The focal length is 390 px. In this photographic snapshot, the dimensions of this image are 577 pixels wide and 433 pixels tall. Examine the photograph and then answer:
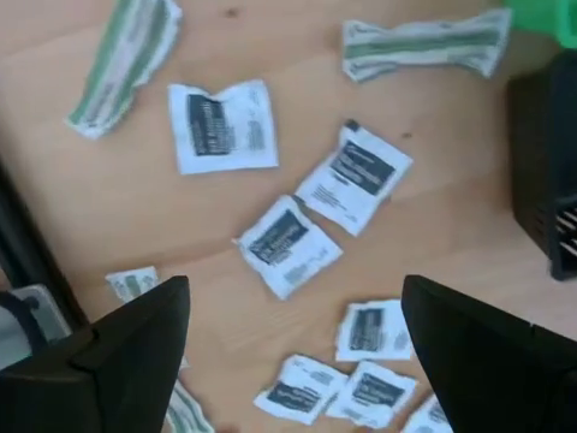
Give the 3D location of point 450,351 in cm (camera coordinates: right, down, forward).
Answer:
(3.5, 2.9, 8.6)

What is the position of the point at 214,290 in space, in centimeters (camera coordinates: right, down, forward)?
(-4.8, 4.8, 24.9)

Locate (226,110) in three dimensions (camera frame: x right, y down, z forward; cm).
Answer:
(-3.4, -5.8, 21.1)

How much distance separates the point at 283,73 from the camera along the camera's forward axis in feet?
0.69

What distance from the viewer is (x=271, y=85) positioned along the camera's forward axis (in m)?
0.21

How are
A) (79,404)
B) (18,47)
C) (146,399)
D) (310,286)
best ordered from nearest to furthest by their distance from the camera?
(79,404) < (146,399) < (18,47) < (310,286)

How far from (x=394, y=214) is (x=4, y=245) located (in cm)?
22.8

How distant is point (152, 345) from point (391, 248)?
0.20 metres

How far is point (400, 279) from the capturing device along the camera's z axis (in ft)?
0.86

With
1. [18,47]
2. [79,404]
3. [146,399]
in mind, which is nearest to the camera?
[79,404]

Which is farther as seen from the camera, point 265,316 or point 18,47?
point 265,316

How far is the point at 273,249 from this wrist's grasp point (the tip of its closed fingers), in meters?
0.13

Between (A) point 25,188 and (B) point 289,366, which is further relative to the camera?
(B) point 289,366

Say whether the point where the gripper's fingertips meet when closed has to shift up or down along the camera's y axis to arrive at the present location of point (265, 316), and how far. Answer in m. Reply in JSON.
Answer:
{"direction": "down", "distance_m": 0.047}

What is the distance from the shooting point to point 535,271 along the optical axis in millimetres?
271

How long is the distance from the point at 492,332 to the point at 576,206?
22.6 cm

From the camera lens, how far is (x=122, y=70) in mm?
199

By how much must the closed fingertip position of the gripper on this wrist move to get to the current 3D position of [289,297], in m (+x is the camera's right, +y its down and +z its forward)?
(-0.002, 0.033, 0.147)

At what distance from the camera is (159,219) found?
0.750 ft

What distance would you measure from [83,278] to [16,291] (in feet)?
0.12

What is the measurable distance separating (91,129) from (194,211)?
0.237 ft

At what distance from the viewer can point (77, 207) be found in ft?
0.72

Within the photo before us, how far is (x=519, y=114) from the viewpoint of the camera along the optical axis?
0.22 m

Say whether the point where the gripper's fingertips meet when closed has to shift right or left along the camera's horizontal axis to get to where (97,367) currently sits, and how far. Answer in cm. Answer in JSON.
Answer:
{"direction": "left", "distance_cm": 3.1}

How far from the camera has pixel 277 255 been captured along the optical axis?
0.24m

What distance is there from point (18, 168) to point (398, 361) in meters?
0.28

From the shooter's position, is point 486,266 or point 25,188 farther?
point 486,266
